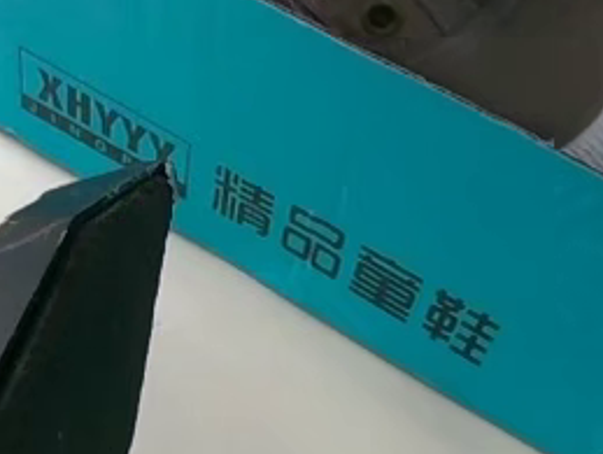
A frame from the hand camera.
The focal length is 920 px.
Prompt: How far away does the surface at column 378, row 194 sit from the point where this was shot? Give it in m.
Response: I'd say 0.20 m.

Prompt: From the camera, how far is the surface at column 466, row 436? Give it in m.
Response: That's 0.22 m.

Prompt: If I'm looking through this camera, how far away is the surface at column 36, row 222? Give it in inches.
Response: That's 3 in.

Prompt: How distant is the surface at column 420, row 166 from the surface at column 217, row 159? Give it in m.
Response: Best guess: 0.05 m.

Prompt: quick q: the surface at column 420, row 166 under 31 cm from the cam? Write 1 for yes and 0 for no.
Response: 1

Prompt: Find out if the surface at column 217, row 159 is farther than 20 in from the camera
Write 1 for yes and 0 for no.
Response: 0

